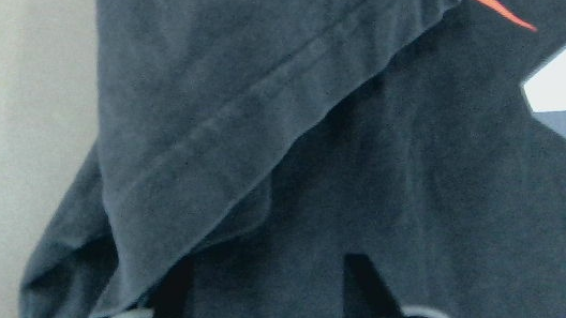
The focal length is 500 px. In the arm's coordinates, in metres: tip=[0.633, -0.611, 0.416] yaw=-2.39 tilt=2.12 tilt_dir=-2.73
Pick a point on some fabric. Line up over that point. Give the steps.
Fabric: pixel (306, 110)
Going straight down, the gripper lands at: (271, 277)
Gap right in the image ≈ 0.005 m
Gap up in the image ≈ -0.054 m (measured in the arm's xy plane; from this camera angle, the point appears above the landing spot)
Image right, in the arm's axes = (cos(yaw), sin(yaw)) = (cos(-2.39), sin(-2.39)) = (-0.731, -0.683)
Image up, in the arm's axes = (-sin(yaw), cos(yaw)) = (0.683, -0.731)
Move = gap right · image right + gap up · image up = 0.005 · (-0.731, -0.683) + (-0.054) · (0.683, -0.731) = (-0.041, 0.036) m
New position = tip + move = (0.633, -0.611) + (-0.041, 0.036) = (0.592, -0.575) m
Distance to move = √((-0.041)² + 0.036²) = 0.055 m
Lined up already (within 0.02 m)? 0.055 ≥ 0.02, so no
